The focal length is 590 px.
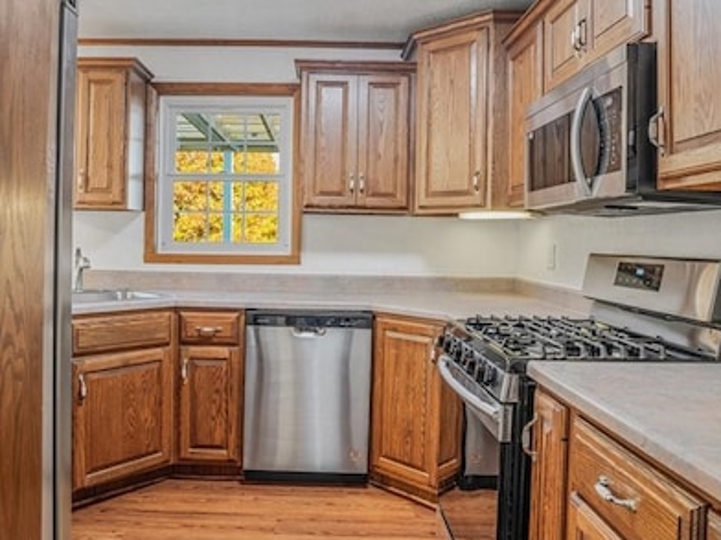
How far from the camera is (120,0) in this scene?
2643 mm

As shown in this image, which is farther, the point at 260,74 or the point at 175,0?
the point at 260,74

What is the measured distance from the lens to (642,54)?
5.09 feet

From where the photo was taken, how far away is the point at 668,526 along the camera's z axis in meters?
0.96

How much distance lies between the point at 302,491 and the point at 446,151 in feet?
5.66

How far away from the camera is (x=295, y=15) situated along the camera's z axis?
285 cm

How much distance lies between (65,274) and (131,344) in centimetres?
150

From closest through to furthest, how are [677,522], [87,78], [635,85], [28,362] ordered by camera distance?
[28,362] < [677,522] < [635,85] < [87,78]

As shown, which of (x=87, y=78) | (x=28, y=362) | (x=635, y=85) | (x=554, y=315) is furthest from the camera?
(x=87, y=78)

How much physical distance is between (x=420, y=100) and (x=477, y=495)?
1.86 metres

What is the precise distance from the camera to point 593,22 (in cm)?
182

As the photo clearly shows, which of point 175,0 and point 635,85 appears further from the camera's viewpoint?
point 175,0

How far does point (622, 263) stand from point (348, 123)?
1.53 meters

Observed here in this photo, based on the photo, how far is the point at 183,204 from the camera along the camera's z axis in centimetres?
333

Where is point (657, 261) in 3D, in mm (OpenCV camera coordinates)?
(932, -30, 1926)

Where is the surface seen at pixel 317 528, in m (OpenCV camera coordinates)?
(-0.18, 1.03, 2.38)

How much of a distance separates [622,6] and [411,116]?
1.46 m

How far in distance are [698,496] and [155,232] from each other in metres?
2.95

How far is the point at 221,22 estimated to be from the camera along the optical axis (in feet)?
9.66

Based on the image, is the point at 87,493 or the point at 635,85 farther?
the point at 87,493

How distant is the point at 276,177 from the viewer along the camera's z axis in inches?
131

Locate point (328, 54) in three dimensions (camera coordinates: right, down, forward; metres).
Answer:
(-0.19, -1.23, 3.26)

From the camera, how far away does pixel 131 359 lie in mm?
2556
